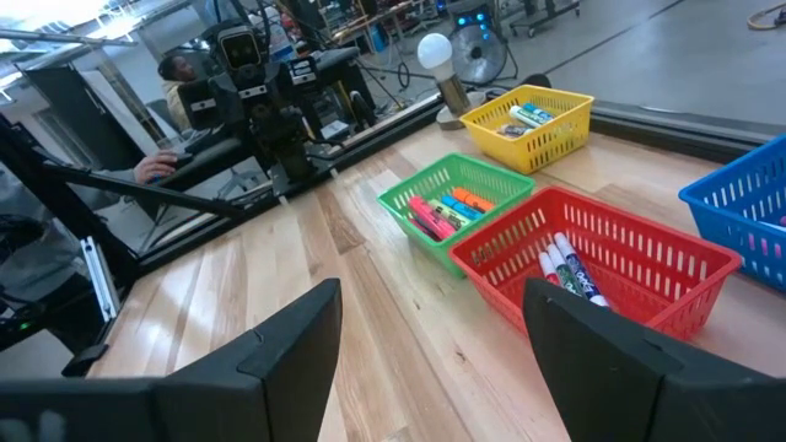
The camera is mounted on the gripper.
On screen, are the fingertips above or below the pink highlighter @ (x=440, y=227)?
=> Below
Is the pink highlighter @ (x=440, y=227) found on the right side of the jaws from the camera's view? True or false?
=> True
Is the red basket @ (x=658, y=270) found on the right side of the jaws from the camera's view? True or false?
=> True
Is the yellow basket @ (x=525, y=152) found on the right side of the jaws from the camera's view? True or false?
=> True
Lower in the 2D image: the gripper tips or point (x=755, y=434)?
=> Point (x=755, y=434)
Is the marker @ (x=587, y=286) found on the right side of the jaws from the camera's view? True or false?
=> True
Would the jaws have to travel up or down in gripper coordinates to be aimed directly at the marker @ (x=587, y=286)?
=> Down
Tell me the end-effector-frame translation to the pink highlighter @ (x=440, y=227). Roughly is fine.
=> Right 4 centimetres, then down 9 centimetres, then forward 29 centimetres
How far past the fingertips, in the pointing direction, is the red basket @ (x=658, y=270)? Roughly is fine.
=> 14 centimetres
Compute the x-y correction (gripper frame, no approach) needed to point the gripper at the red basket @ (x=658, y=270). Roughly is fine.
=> Right 17 centimetres, then down 7 centimetres
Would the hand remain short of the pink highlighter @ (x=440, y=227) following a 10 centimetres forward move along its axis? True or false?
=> True
